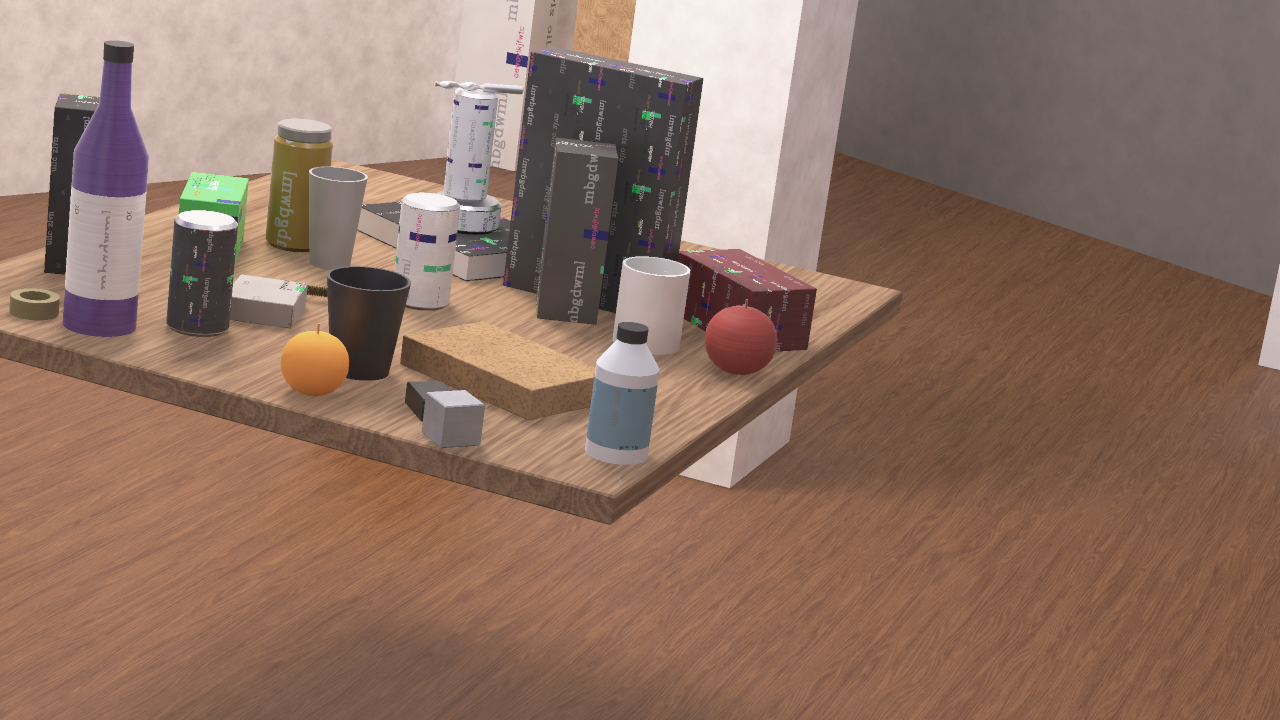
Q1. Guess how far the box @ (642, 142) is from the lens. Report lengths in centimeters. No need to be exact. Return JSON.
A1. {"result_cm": 291}

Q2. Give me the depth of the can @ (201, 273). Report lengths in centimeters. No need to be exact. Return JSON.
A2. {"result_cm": 267}

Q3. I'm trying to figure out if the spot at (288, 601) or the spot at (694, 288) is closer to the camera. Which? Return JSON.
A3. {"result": "spot at (694, 288)"}

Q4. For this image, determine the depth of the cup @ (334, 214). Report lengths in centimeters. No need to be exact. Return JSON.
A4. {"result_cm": 297}

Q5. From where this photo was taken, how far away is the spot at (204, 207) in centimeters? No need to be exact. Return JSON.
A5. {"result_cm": 293}

